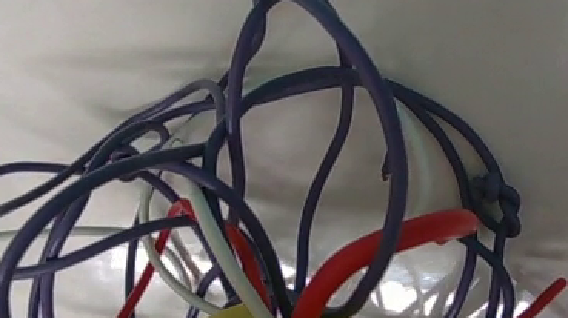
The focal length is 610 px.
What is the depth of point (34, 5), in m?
0.126
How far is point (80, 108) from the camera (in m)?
0.129
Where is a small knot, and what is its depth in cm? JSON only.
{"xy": [491, 191], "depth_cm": 10.7}
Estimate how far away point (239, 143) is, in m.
0.114
